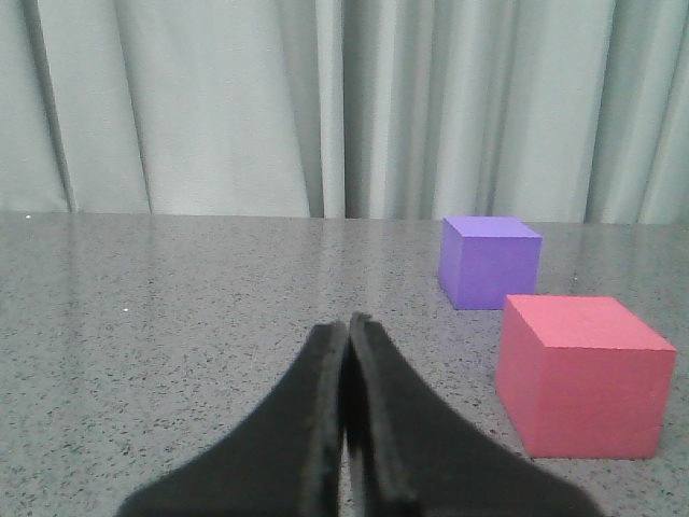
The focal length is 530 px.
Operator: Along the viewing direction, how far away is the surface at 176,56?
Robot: It's about 0.610 m away.
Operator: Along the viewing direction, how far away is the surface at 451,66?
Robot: It's about 0.631 m away.
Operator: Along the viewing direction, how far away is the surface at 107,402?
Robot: It's about 0.285 m away.
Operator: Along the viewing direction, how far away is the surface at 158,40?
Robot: It's about 0.606 m away.
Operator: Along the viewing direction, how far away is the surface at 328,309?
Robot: It's about 0.405 m away.
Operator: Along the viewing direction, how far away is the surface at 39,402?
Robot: It's about 0.284 m away.
